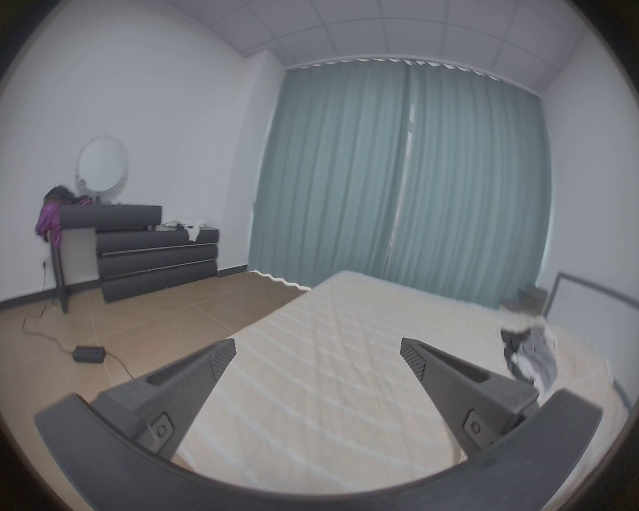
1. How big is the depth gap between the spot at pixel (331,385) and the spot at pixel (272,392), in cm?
5.2 centimetres.
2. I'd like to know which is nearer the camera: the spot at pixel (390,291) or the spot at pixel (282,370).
The spot at pixel (282,370).
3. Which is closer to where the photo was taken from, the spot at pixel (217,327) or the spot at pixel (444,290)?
The spot at pixel (217,327).
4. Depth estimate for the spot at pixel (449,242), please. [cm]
137.1 centimetres.
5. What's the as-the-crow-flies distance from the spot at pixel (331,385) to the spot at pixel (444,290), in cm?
155.1 centimetres.
